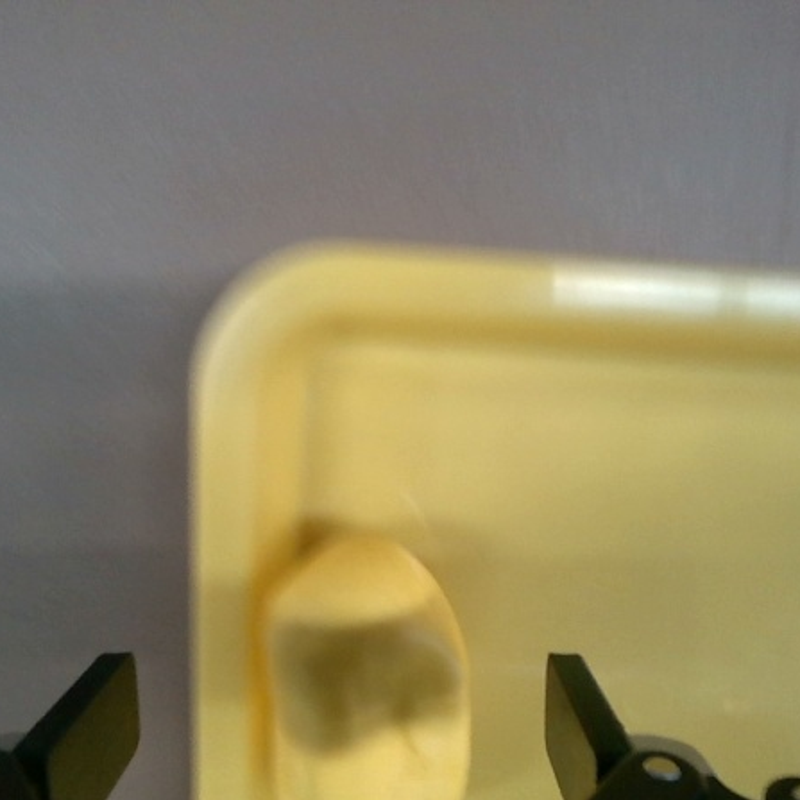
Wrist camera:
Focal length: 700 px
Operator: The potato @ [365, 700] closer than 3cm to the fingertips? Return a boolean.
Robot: true
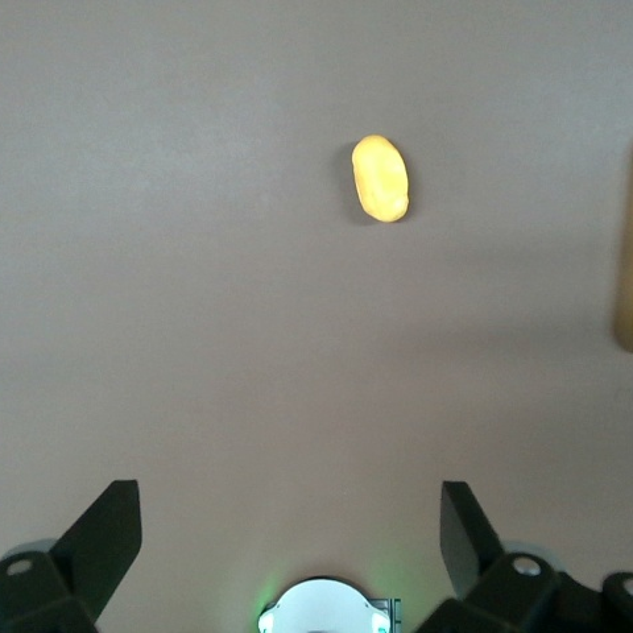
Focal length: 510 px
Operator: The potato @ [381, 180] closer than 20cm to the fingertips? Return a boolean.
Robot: false
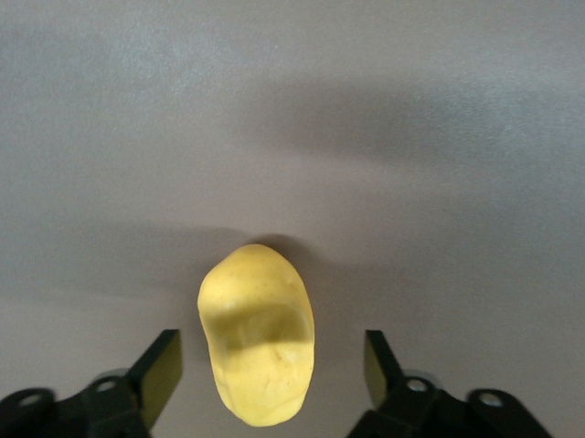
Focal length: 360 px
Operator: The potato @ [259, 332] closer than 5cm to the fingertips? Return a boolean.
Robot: true
